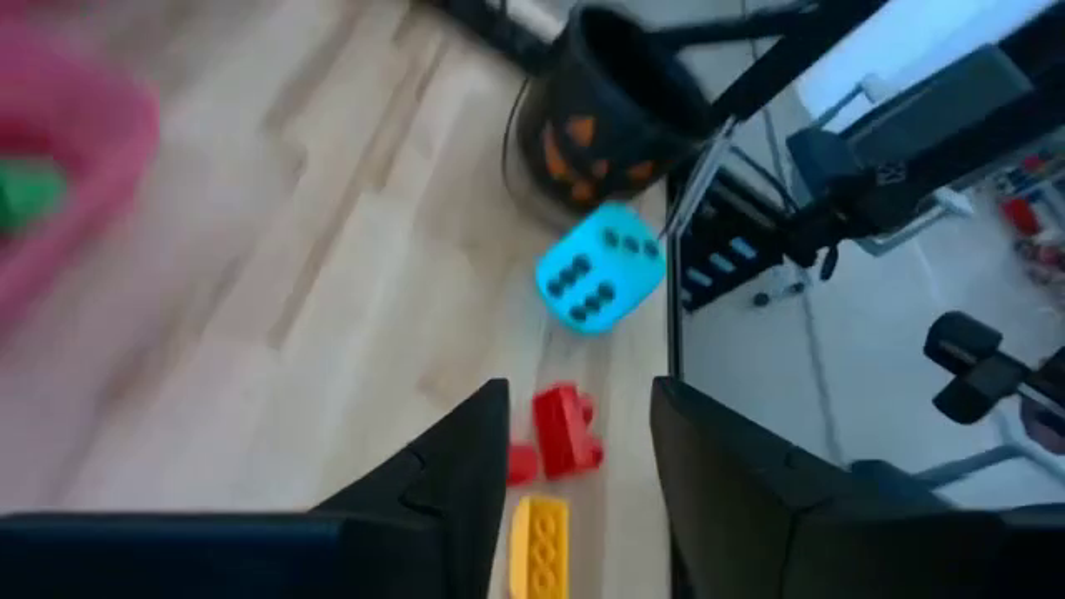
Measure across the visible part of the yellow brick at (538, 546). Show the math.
Physical span ≈ 3.9 cm
Edges: (508, 546), (569, 546)
Span in the image = 569 − 508 = 61 px
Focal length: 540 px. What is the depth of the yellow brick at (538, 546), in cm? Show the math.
Distance = focal length × physical span / span in the image = 540 × 3.9 / 61 = 34.5 cm
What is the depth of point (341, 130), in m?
0.43
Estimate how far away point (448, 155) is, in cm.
49.1
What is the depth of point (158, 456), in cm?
26.7
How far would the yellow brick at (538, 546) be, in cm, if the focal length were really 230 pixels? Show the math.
Distance = focal length × physical span / span in the image = 230 × 3.9 / 61 = 14.7 cm
